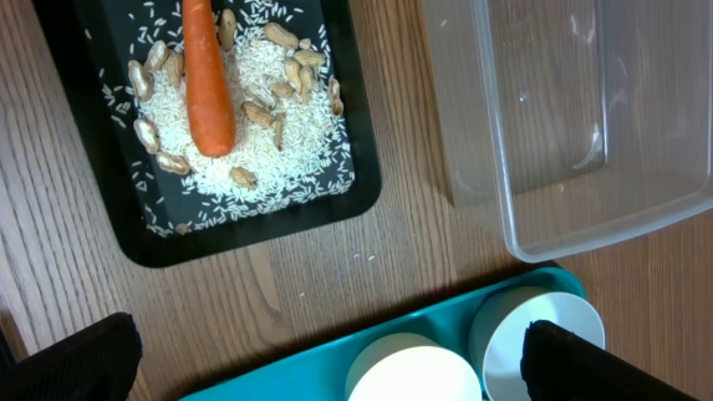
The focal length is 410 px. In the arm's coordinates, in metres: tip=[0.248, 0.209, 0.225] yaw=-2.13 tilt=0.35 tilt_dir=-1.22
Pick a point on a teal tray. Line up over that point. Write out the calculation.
Teal tray: at (296, 386)
Spot straight below the gripper: (266, 183)
Gap right in the picture ~ 0.023 m
Gap up in the picture ~ -0.182 m
Picture right, in the arm's axes = (cos(yaw), sin(yaw)) = (cos(-2.13), sin(-2.13)) = (-0.531, -0.848)
Picture up, in the arm's axes = (-sin(yaw), cos(yaw)) = (0.848, -0.531)
Move = gap right * picture right + gap up * picture up = 0.023 * (-0.531, -0.848) + (-0.182) * (0.848, -0.531) = (-0.167, 0.077) m
Target = tip + move = (0.248, 0.209) + (-0.167, 0.077) = (0.081, 0.286) m
Length of the move = sqrt((-0.167)**2 + 0.077**2) = 0.184 m
Lined up to begin with (within 0.02 m)? 0.184 >= 0.02, so no
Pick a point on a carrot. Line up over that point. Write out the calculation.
Carrot: at (210, 108)
Spot straight below the gripper: (266, 183)
Gap right in the picture ~ -0.037 m
Gap up in the picture ~ 0.056 m
Picture right, in the arm's axes = (cos(yaw), sin(yaw)) = (cos(-2.13), sin(-2.13)) = (-0.531, -0.848)
Picture up, in the arm's axes = (-sin(yaw), cos(yaw)) = (0.848, -0.531)
Move = gap right * picture right + gap up * picture up = -0.037 * (-0.531, -0.848) + 0.056 * (0.848, -0.531) = (0.067, 0.002) m
Target = tip + move = (0.248, 0.209) + (0.067, 0.002) = (0.315, 0.211) m
Length of the move = sqrt(0.067**2 + 0.002**2) = 0.067 m
Lined up to begin with (within 0.02 m)? 0.067 >= 0.02, so no
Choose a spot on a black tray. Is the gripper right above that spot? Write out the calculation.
Black tray: at (72, 11)
Spot straight below the gripper: (266, 183)
Gap right in the picture ~ -0.125 m
Gap up in the picture ~ 0.119 m
Picture right, in the arm's axes = (cos(yaw), sin(yaw)) = (cos(-2.13), sin(-2.13)) = (-0.531, -0.848)
Picture up, in the arm's axes = (-sin(yaw), cos(yaw)) = (0.848, -0.531)
Move = gap right * picture right + gap up * picture up = -0.125 * (-0.531, -0.848) + 0.119 * (0.848, -0.531) = (0.167, 0.043) m
Target = tip + move = (0.248, 0.209) + (0.167, 0.043) = (0.415, 0.252) m
Length of the move = sqrt(0.167**2 + 0.043**2) = 0.172 m
Lined up (within 0.02 m)? 0.172 >= 0.02, so no
